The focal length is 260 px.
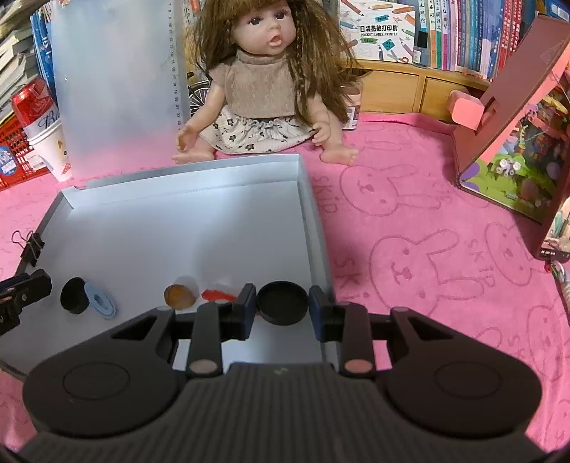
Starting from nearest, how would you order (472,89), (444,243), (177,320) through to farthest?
(177,320) < (444,243) < (472,89)

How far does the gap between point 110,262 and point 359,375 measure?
0.237 metres

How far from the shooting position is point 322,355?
156mm

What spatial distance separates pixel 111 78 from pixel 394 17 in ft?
1.316

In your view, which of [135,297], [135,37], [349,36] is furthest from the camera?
[349,36]

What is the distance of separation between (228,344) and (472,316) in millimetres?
189

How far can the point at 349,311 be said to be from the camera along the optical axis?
89mm

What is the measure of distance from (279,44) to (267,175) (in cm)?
14.0

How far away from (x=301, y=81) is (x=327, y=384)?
0.292 meters

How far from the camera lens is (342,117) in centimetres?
29.6

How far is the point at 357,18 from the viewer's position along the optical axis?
10.58 inches

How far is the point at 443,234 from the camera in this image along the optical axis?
22.0 centimetres

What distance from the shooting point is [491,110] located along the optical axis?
0.212m

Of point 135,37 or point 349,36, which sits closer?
point 135,37

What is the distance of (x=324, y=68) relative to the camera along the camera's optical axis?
10.16 inches

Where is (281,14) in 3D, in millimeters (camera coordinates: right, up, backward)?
(0, 217, -206)

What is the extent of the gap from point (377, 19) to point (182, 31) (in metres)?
0.260

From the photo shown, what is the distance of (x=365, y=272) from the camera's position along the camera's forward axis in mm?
201

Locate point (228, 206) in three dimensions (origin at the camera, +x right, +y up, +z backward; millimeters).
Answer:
(-50, 19, -247)

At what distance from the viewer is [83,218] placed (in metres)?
0.250

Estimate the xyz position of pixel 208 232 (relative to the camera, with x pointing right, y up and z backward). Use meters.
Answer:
(-0.065, -0.005, -0.228)

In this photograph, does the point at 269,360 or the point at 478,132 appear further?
the point at 478,132
